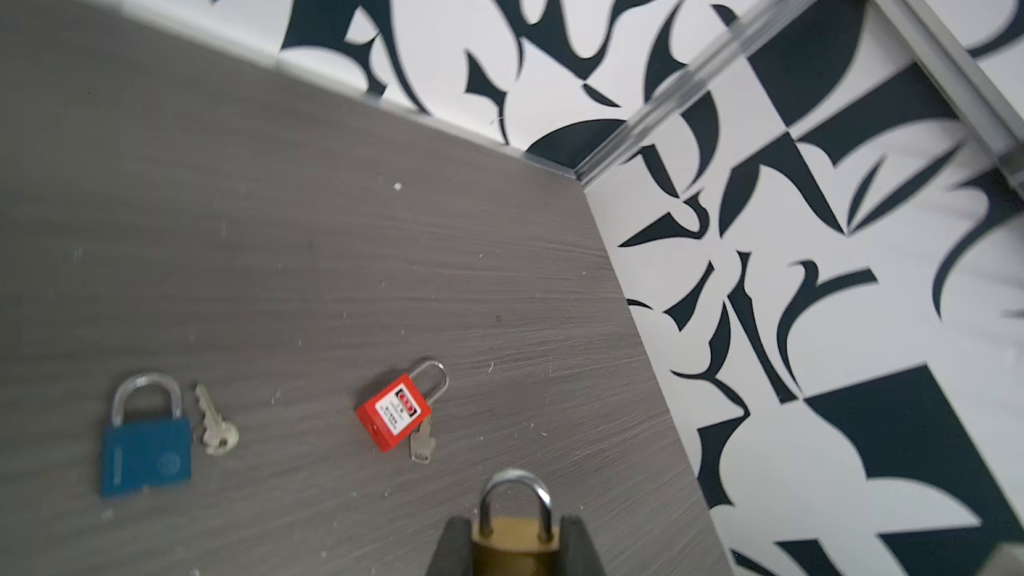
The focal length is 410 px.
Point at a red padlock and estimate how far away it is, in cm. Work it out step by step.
Location: (391, 415)
Edge pixels: (393, 382), (422, 422)
Span in pixels = sqrt((422 - 393)^2 + (422 - 382)^2) = 49 px
True span ≈ 3.9 cm
Depth = focal length * true span / span in pixels = 410 * 3.9 / 49 = 32.6 cm
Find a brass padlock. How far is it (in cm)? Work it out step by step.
Location: (515, 544)
Edge pixels: (473, 549), (558, 549)
Span in pixels = 558 - 473 = 85 px
True span ≈ 1.7 cm
Depth = focal length * true span / span in pixels = 410 * 1.7 / 85 = 8.2 cm
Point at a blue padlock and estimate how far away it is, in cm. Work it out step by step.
Location: (148, 446)
Edge pixels: (145, 486), (150, 372)
Span in pixels = sqrt((150 - 145)^2 + (486 - 372)^2) = 114 px
True span ≈ 6.3 cm
Depth = focal length * true span / span in pixels = 410 * 6.3 / 114 = 22.7 cm
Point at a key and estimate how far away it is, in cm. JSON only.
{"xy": [219, 438], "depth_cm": 26.1}
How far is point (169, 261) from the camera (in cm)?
28.7
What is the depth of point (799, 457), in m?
0.57
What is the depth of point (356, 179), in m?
0.43
